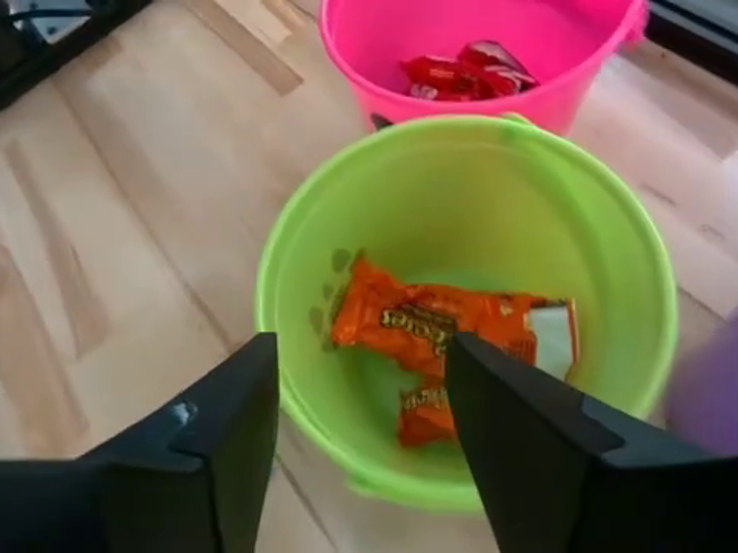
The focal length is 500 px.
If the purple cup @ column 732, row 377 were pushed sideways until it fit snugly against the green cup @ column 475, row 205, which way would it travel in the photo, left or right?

left

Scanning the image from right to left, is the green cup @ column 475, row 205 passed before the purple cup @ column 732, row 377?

no

